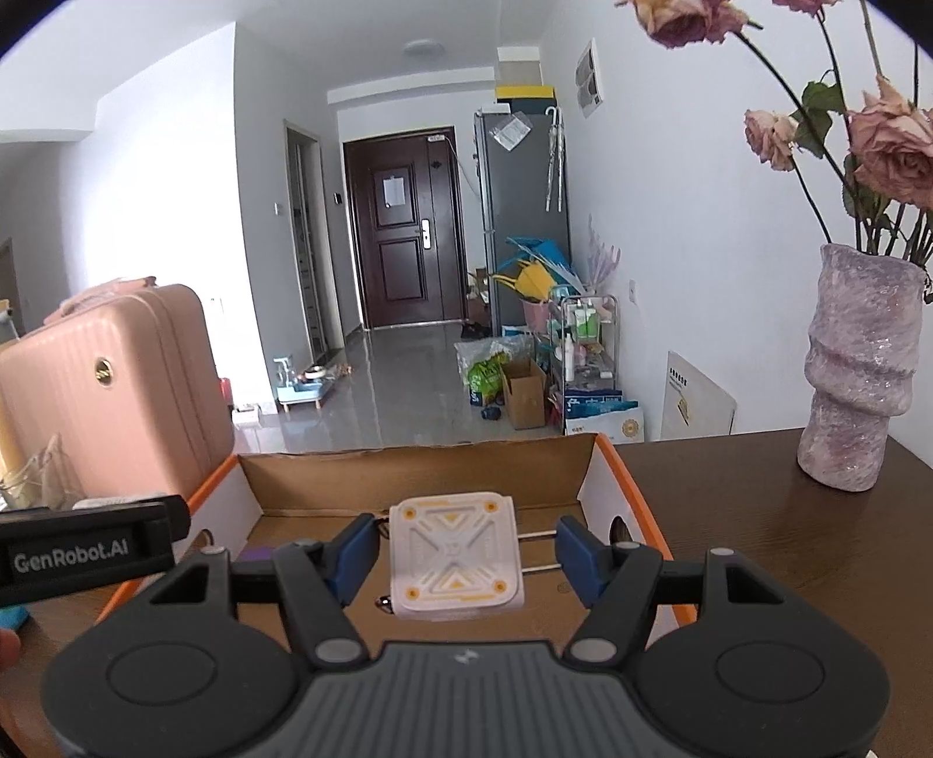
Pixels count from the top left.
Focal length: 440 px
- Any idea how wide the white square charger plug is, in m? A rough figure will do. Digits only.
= 0.04
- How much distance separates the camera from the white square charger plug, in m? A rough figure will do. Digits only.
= 0.12
